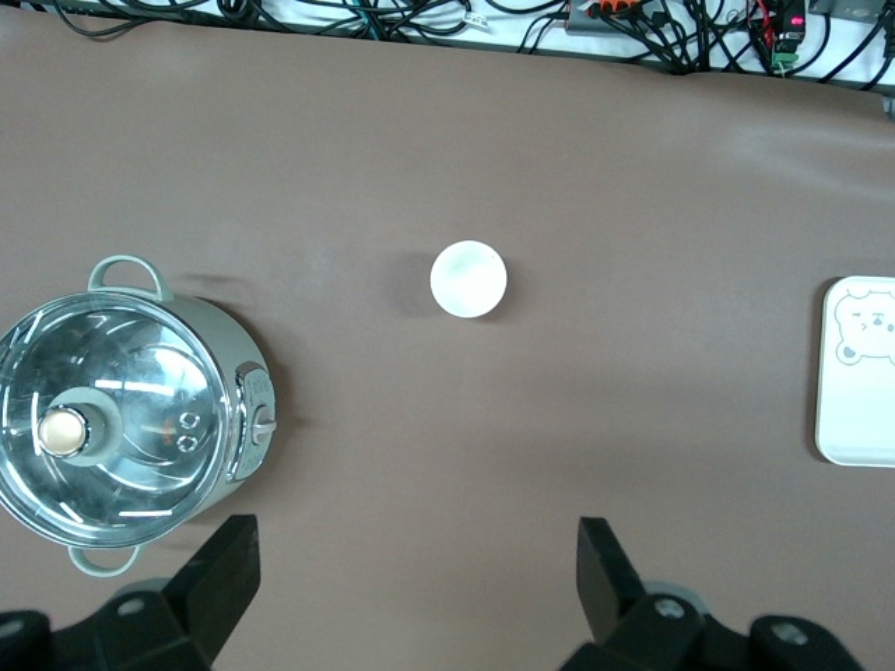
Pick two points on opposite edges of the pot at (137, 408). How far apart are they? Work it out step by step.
Physical size: about 23.7 cm
Edge pixels: (43, 307), (194, 513)
Apparent size = sqrt((194 - 43)^2 + (513 - 307)^2) = 255 px
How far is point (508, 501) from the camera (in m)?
0.638
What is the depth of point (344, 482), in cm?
63.8
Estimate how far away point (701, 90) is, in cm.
62.8
